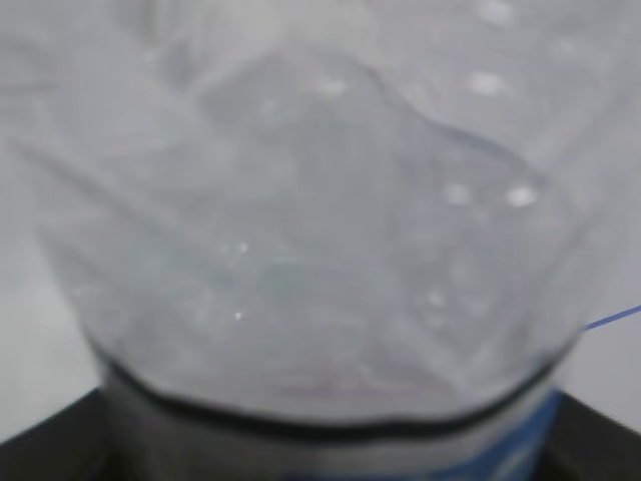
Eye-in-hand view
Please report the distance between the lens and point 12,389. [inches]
The camera is 13.2 in from point 12,389.
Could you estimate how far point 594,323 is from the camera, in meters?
It's 0.395 m away.
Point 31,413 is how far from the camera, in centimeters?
It's roughly 33.8 cm from the lens.
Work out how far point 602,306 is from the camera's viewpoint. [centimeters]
Somewhere near 39.6 cm.
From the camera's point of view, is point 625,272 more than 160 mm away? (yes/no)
yes
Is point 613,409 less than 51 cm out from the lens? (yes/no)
yes
